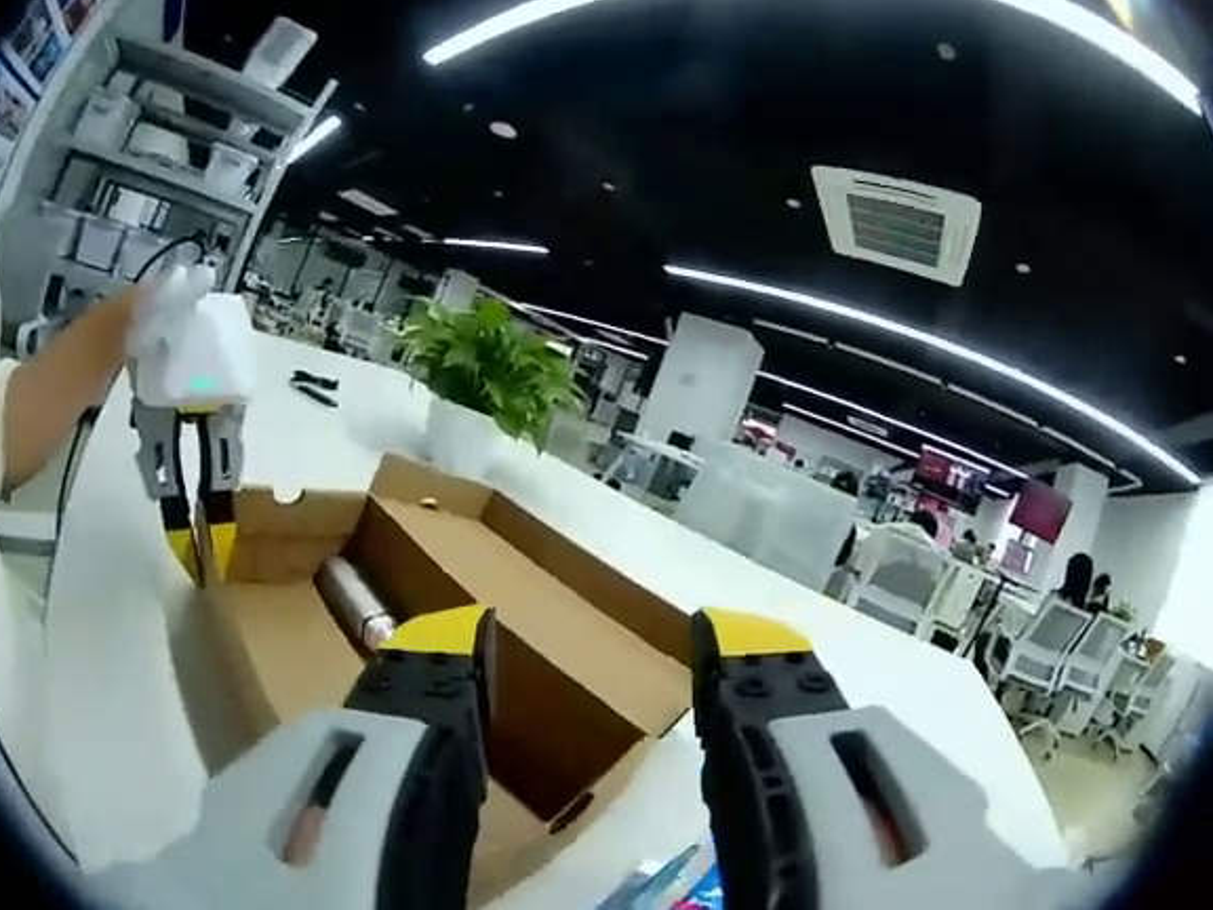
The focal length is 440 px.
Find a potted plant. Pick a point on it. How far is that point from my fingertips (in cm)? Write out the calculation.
Where the fingertips would meet: at (617, 592), depth ~ 12.8 cm
Potted plant: at (493, 373), depth ~ 77.7 cm
Ahead = object depth - fingertip depth = 77.7 - 12.8 = 64.9 cm
Right of the fingertips ~ -16.5 cm
Down from the fingertips ~ -12.2 cm
Distance = sqrt(ahead**2 + right**2 + down**2) = sqrt(64.9**2 + (-16.5)**2 + (-12.2)**2) = 68.1 cm
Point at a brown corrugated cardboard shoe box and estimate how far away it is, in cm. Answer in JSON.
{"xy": [592, 647], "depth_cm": 27.7}
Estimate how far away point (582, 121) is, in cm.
255.9
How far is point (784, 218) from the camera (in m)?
2.64
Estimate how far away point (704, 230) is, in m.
3.37
